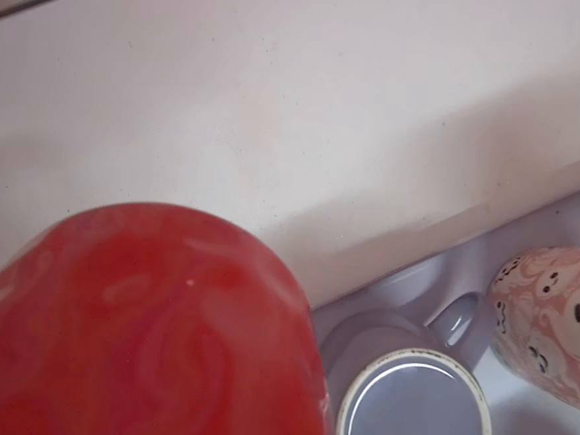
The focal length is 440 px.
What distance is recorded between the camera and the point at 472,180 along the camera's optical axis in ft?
0.976

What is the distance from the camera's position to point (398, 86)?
0.303 meters

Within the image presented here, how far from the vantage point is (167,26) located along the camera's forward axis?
0.307 metres

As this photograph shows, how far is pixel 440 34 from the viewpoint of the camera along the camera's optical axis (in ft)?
1.003

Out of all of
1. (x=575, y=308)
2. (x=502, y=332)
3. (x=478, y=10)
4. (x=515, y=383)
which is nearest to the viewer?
(x=575, y=308)

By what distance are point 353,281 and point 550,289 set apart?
0.117 meters

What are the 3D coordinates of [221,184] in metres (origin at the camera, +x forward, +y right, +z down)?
(0.298, -0.044, -0.021)

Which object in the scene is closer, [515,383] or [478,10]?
[515,383]

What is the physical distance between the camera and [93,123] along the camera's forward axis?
30.2cm

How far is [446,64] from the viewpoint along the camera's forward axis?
304mm

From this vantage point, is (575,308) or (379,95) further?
(379,95)

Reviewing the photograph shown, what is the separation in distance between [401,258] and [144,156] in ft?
0.596

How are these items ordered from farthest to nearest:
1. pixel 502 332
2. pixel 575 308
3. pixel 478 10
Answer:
pixel 478 10 > pixel 502 332 > pixel 575 308

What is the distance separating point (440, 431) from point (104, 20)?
0.309m

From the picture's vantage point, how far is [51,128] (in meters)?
0.302

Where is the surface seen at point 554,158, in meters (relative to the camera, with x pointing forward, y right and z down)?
(0.298, 0.188, -0.039)

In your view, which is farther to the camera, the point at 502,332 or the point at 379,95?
the point at 379,95

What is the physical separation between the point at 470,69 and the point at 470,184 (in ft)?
0.253

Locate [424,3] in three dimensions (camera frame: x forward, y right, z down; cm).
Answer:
(30.7, 9.7, -14.2)

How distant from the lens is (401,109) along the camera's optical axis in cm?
30.2

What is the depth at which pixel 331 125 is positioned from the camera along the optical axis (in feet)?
0.987

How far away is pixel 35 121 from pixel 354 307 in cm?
23.6

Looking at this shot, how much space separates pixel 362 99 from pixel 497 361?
189 mm
